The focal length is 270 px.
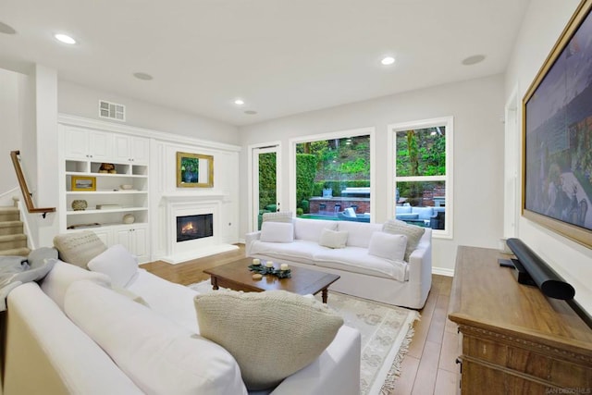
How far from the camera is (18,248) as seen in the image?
3.57 metres

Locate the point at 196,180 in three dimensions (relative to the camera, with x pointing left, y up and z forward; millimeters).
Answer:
(2051, 343, 5473)

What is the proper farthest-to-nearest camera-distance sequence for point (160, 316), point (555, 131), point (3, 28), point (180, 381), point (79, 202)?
point (79, 202) → point (3, 28) → point (555, 131) → point (160, 316) → point (180, 381)

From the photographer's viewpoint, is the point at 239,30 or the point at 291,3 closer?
the point at 291,3

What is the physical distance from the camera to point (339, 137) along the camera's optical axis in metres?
4.88

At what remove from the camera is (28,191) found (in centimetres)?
339

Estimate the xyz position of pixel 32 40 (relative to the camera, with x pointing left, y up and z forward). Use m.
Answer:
(2.73, 1.63, 2.75)

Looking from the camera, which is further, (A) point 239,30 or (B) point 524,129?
(A) point 239,30

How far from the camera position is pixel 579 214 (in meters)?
1.05

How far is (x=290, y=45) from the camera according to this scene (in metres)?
2.84

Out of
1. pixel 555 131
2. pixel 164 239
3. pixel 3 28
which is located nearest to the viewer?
pixel 555 131

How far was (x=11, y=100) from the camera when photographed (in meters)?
4.80

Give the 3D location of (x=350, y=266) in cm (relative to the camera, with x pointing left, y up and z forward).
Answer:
(-64, -82, 315)

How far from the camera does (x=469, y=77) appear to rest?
3.61 meters

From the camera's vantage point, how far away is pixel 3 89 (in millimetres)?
4703

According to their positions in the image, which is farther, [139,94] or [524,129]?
[139,94]

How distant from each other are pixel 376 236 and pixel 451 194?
4.86 ft

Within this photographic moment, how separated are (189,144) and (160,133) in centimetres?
61

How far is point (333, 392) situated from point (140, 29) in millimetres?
3256

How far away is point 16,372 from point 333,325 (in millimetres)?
1516

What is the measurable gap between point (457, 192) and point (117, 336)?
4.16 meters

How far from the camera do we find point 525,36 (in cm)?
226

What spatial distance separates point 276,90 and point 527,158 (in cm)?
328
